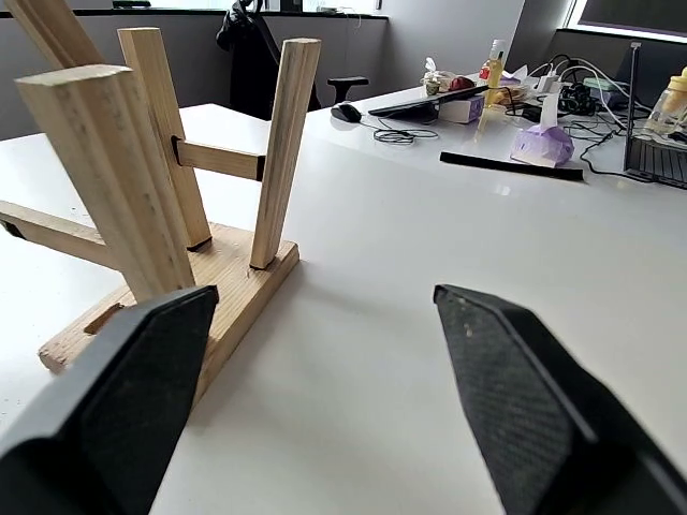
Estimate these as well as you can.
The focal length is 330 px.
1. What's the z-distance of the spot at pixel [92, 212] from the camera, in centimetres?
16.9
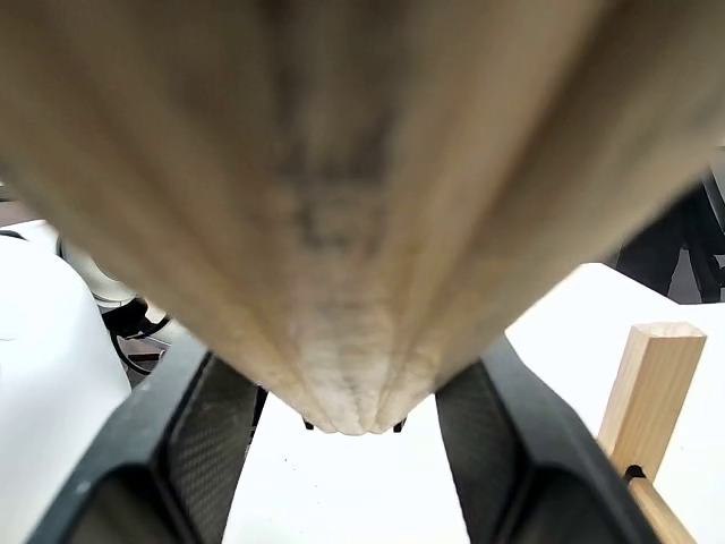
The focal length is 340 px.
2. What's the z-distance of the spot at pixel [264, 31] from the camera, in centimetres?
3.6
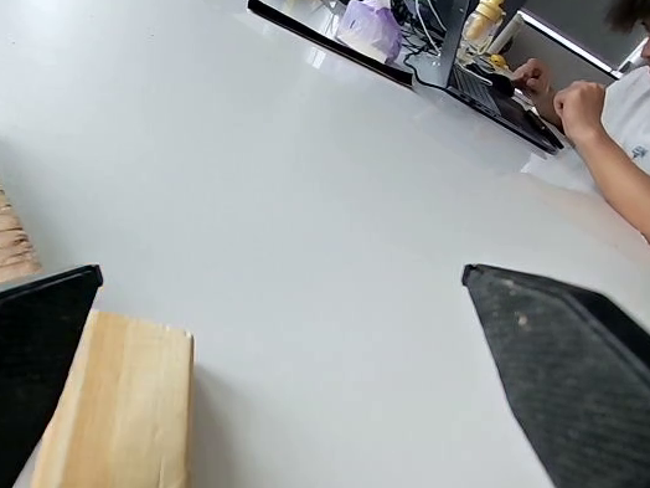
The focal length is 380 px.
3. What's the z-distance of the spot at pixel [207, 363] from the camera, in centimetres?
13.3
